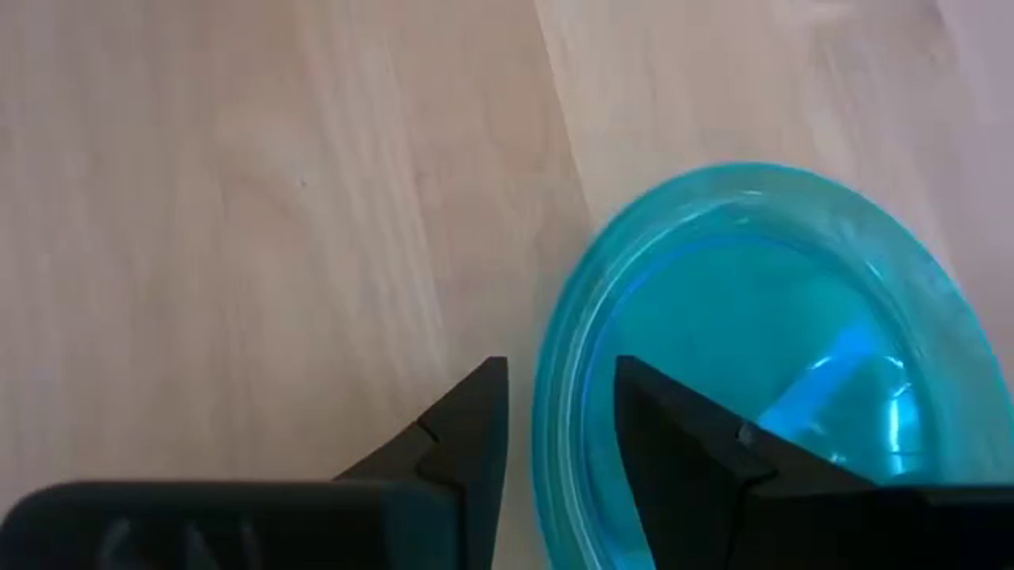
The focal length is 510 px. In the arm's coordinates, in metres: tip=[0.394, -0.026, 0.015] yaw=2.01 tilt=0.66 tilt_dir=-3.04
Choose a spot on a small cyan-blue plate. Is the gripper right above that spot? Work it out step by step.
Small cyan-blue plate: at (761, 349)
Where the gripper would land: (525, 381)
Offset right in the picture: about 0.075 m
Offset up in the picture: about 0.012 m
Picture right, in the arm's axes = (cos(yaw), sin(yaw)) = (cos(2.01), sin(2.01)) = (-0.425, 0.905)
Picture up, in the arm's axes = (-sin(yaw), cos(yaw)) = (-0.905, -0.425)
Move = offset right * picture right + offset up * picture up = 0.075 * (-0.425, 0.905) + 0.012 * (-0.905, -0.425) = (-0.043, 0.063) m
New position = tip + move = (0.394, -0.026) + (-0.043, 0.063) = (0.351, 0.037) m
Length of the move = sqrt((-0.043)^2 + 0.063^2) = 0.076 m
Lined up (within 0.02 m)? 0.076 >= 0.02, so no
